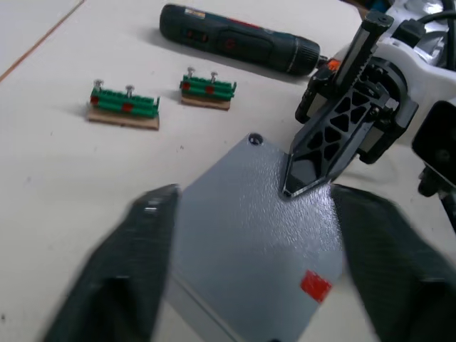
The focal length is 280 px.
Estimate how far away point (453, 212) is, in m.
0.254
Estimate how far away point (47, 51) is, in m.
0.233
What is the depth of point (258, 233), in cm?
11.5
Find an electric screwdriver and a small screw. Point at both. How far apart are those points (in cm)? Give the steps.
Electric screwdriver: at (286, 53), depth: about 28.9 cm
Small screw: at (130, 88), depth: about 20.2 cm
Difference across the image: about 14.5 cm
Depth difference = 28.9 - 20.2 = 8.7 cm
Total distance = sqrt(difference across the image^2 + depth difference^2) = sqrt(14.5^2 + 8.7^2) = 16.9 cm
